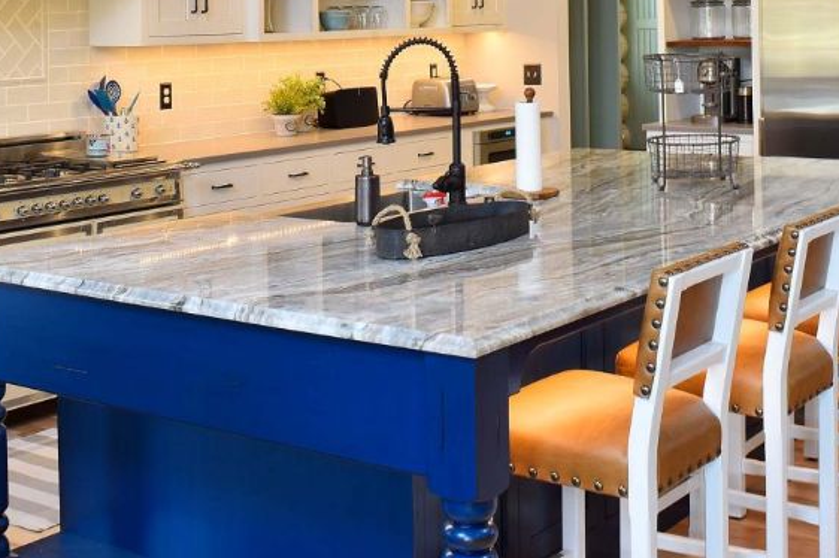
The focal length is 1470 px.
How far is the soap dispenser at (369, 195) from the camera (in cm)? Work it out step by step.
Edge pixels: (367, 155), (367, 226)
Physical size: about 19.0 cm
Apparent size = 226 - 155 = 71 px
Depth = focal length * physical size / apparent size = 1470 * 19.0 / 71 = 393.4 cm
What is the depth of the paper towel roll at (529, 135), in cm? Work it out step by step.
Edge pixels: (529, 87), (529, 195)
Physical size: about 34.0 cm
Apparent size = 195 - 87 = 108 px
Depth = focal length * physical size / apparent size = 1470 * 34.0 / 108 = 462.8 cm
